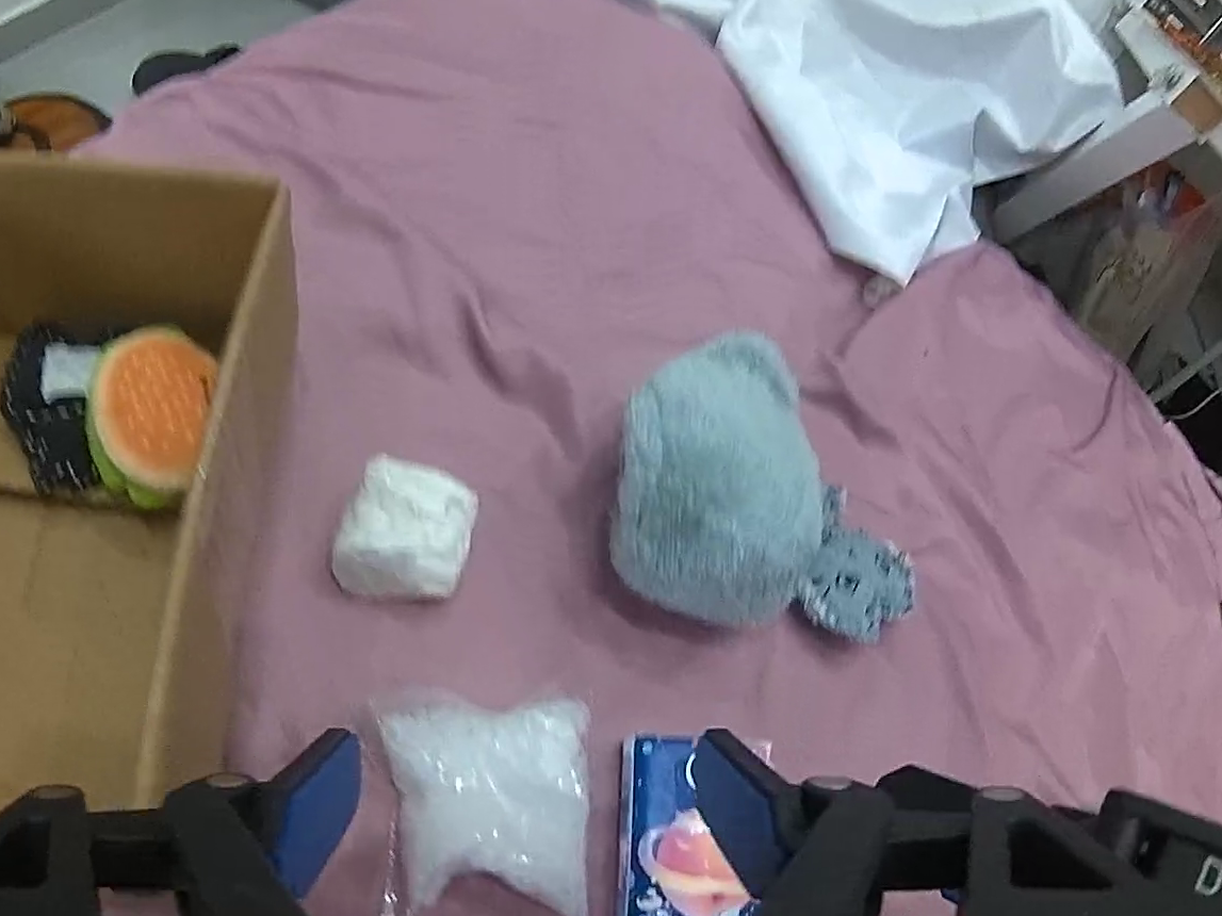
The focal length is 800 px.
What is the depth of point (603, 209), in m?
0.371
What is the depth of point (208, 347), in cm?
26.5
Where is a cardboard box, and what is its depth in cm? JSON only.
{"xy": [243, 356], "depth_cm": 18.7}
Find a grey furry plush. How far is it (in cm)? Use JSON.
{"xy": [716, 477], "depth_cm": 23.4}
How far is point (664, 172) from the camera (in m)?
0.400
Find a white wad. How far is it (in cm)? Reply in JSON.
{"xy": [404, 529], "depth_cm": 24.8}
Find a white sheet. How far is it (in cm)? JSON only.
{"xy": [840, 25], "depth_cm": 50.4}
